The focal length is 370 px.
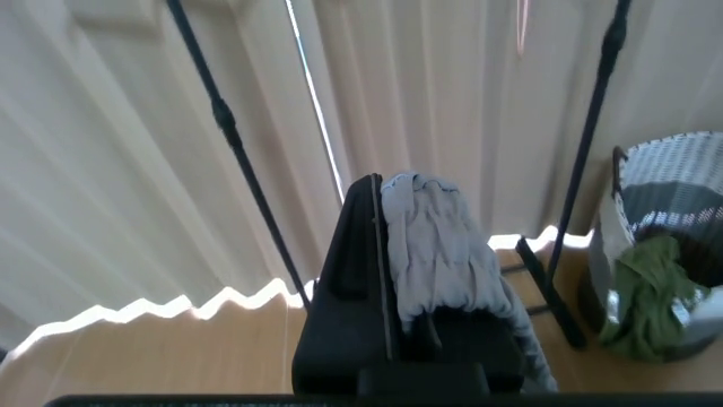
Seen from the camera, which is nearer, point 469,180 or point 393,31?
point 393,31

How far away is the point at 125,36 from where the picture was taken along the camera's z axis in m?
0.737

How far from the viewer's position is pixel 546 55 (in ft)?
2.841

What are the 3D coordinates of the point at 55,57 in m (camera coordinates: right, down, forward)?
(-0.632, -0.303, 0.770)

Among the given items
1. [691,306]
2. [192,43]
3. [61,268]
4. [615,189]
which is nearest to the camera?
[192,43]

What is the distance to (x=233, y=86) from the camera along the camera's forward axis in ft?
2.761

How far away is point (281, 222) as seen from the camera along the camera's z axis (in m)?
1.137

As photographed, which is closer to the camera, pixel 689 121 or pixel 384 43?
pixel 384 43

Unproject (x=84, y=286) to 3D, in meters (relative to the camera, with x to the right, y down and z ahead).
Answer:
(-0.952, 0.295, 1.276)

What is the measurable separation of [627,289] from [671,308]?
71mm

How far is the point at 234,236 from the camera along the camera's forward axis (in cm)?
117.2

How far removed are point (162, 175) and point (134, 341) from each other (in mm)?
741

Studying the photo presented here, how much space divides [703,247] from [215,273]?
1510mm

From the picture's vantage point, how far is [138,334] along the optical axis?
53.46 inches

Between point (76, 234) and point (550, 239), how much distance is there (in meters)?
1.544

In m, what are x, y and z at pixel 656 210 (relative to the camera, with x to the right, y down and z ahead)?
(0.884, 0.027, 1.085)

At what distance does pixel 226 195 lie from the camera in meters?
1.057

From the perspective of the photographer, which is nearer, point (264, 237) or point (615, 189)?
point (615, 189)

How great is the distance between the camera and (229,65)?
81.1 centimetres

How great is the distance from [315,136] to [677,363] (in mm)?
1118

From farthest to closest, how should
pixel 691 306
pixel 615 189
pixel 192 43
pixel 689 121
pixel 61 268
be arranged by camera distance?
pixel 61 268 > pixel 689 121 > pixel 615 189 > pixel 691 306 > pixel 192 43

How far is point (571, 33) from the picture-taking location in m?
0.830

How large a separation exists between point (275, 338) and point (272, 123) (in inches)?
28.72
